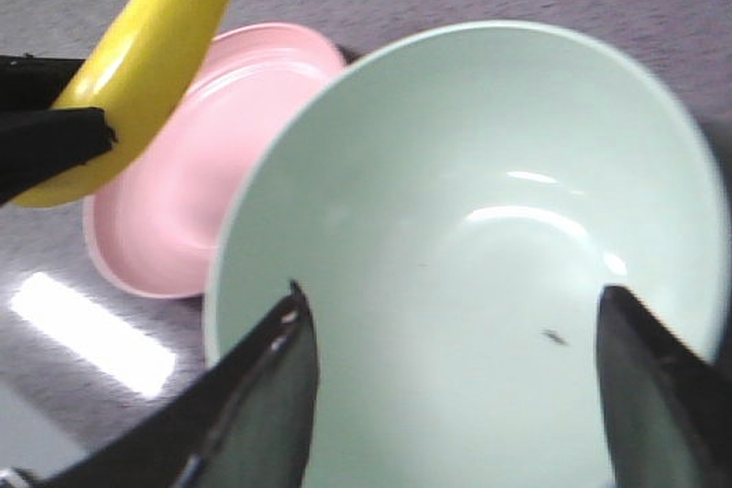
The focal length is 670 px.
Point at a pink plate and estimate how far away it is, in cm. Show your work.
Position in the image: (152, 224)
Edge pixels: (119, 285), (284, 23)
Apparent size = sqrt((284 - 119)^2 + (285 - 23)^2) = 310 px
Physical size ≈ 19.4 cm
Distance = focal length * physical size / apparent size = 670 * 19.4 / 310 = 41.9 cm
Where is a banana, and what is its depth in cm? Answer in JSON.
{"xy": [135, 76], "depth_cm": 29.2}
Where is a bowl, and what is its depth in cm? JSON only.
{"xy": [497, 169], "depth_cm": 32.8}
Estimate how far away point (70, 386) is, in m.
0.402
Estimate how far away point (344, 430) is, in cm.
26.7
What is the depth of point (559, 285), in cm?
30.3
